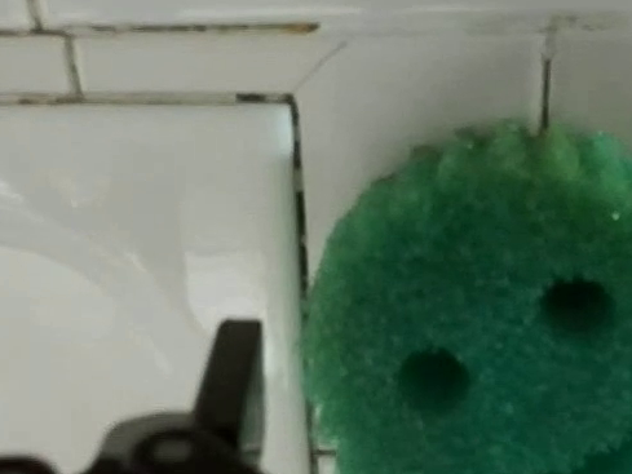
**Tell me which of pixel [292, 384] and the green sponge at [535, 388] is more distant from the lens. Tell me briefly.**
The farther one is pixel [292, 384].

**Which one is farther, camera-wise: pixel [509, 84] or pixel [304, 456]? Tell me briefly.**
It's pixel [304, 456].

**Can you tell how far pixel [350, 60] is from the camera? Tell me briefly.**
Around 21.6 cm.

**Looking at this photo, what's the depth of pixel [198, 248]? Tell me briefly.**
24.0 cm or so.

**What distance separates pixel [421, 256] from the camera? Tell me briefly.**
Its depth is about 18.7 cm.

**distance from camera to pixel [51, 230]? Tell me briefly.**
I'd say 24.9 cm.

